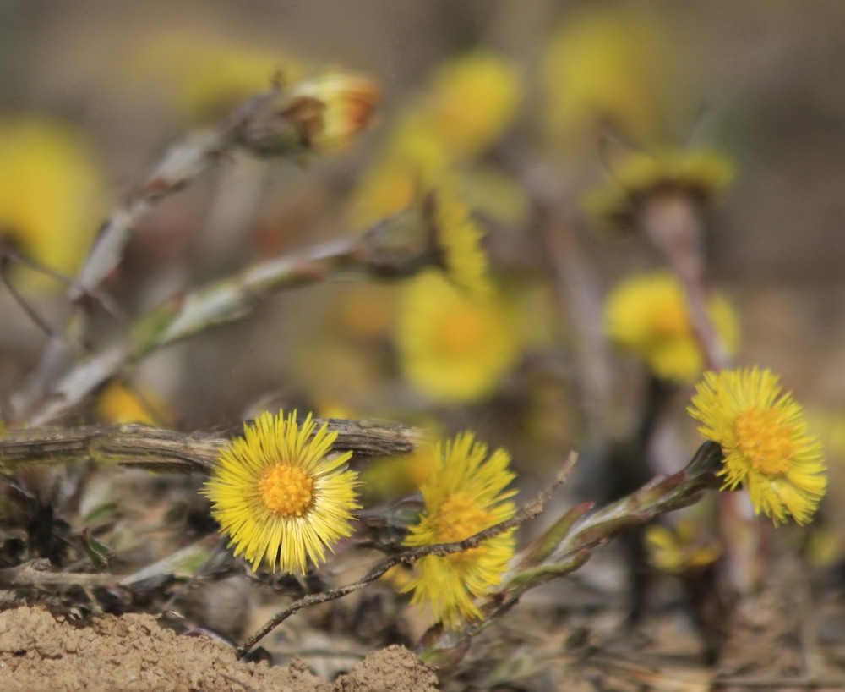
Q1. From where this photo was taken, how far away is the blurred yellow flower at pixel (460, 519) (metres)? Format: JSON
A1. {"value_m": 0.207}

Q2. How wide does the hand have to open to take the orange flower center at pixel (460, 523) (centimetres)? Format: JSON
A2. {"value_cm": 1.1}

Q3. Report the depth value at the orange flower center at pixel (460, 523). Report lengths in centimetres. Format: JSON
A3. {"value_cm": 20.7}

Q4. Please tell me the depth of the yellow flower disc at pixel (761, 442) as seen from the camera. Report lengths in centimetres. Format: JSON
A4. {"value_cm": 20.5}

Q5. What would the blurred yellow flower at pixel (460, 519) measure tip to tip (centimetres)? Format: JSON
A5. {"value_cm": 3.0}

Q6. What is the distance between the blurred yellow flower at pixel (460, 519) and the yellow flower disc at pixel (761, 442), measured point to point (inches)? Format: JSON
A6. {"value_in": 1.9}

